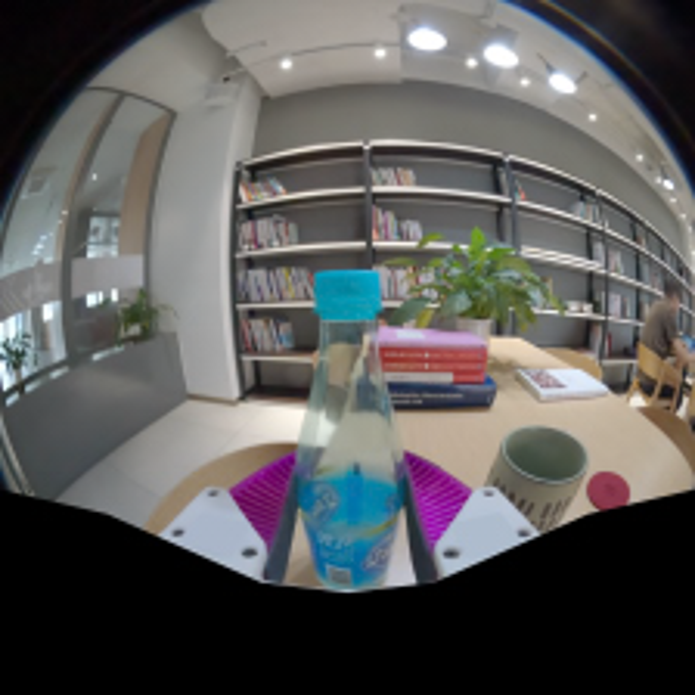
the surface at 470,197 depth: 1.58 m
the surface at 401,162 depth: 1.80 m
the surface at 246,345 depth: 2.22 m
the surface at 178,271 depth: 1.94 m
the surface at 169,156 depth: 1.68 m
the surface at 221,215 depth: 1.77 m
the surface at 482,333 depth value: 0.65 m
